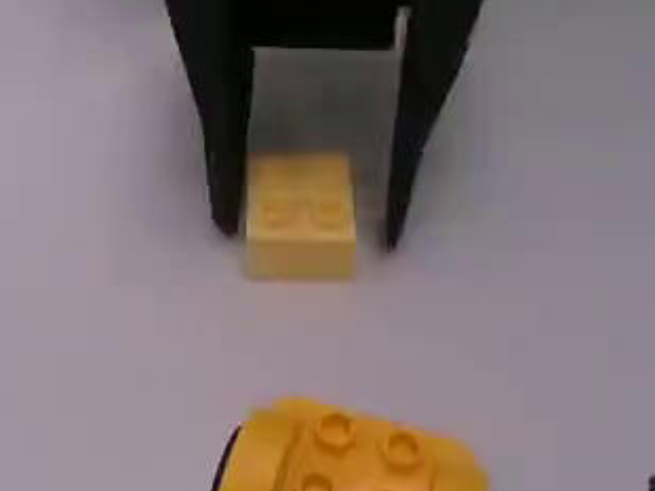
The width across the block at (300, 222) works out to 3.2 cm.
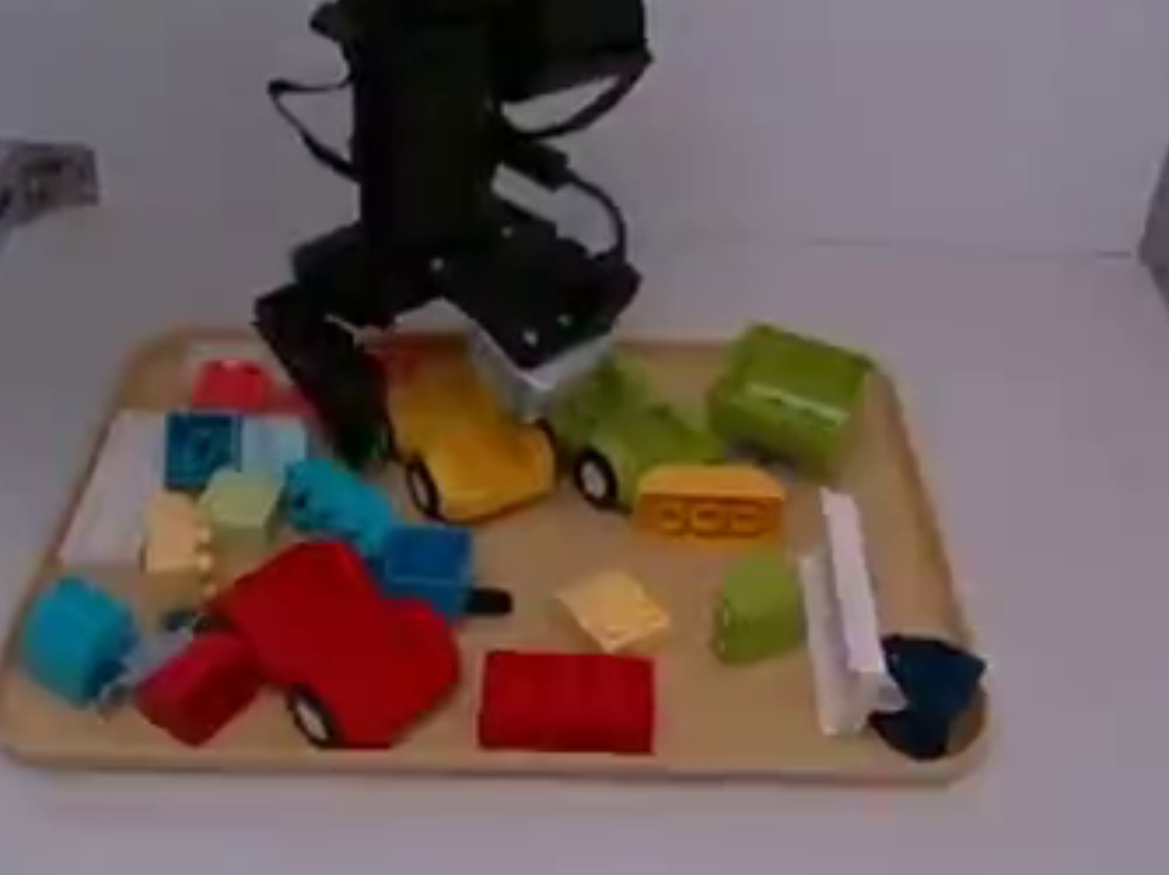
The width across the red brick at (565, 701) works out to 3.7 cm.
